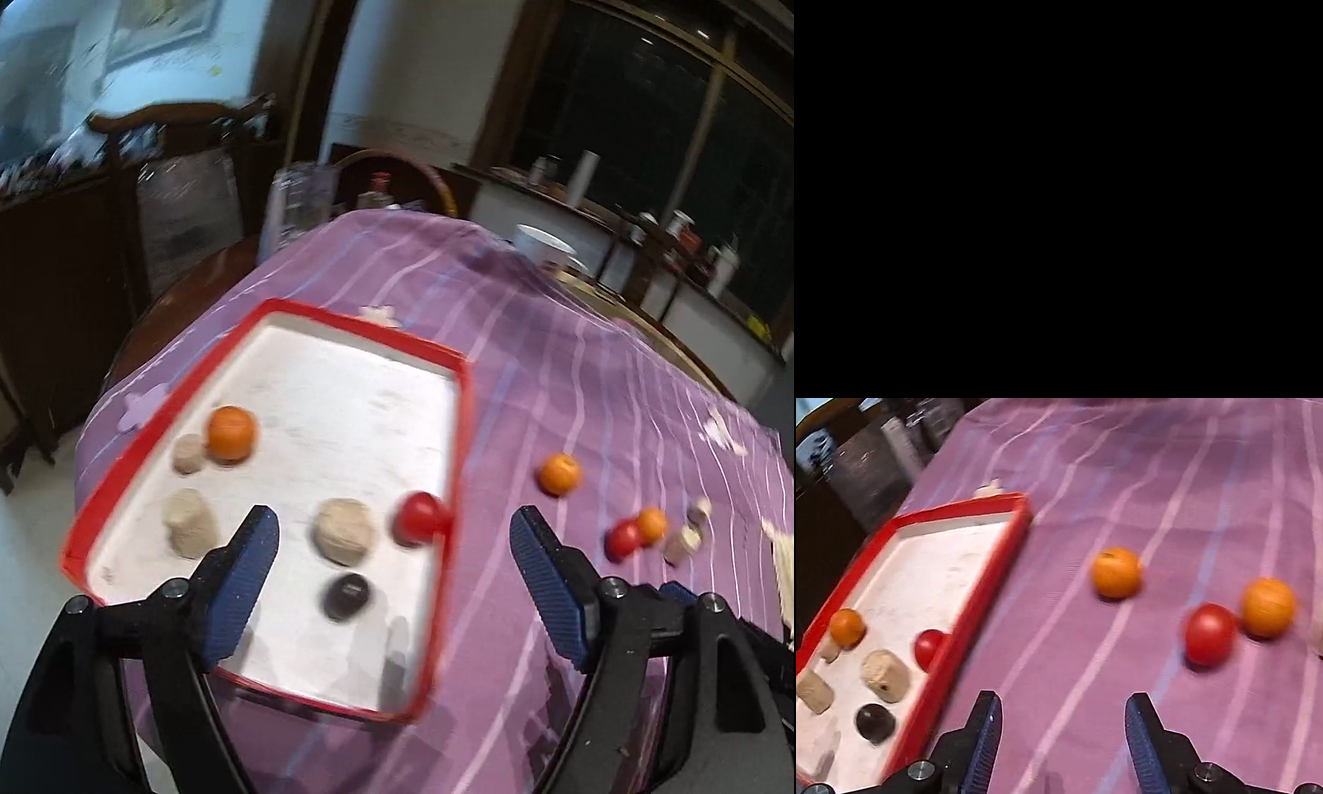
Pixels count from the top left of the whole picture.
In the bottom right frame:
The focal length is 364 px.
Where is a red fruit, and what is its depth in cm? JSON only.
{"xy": [1210, 633], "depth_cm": 17.6}
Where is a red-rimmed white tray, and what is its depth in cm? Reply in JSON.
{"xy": [972, 612], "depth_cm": 24.6}
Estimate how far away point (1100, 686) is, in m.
0.204
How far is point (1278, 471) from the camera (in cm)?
26.4
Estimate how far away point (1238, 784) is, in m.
0.070
